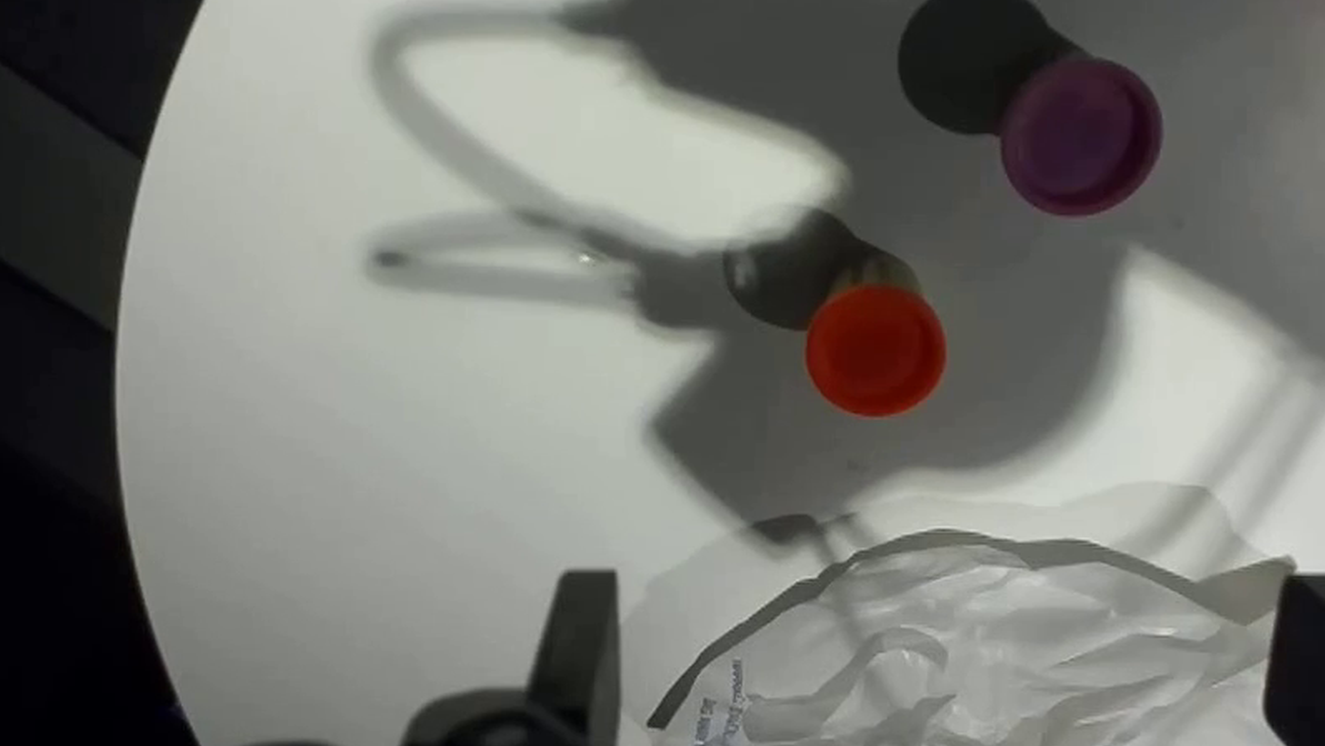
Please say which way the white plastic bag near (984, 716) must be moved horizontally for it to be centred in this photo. left
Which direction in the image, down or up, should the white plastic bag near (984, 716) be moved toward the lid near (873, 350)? up
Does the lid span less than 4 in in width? Yep
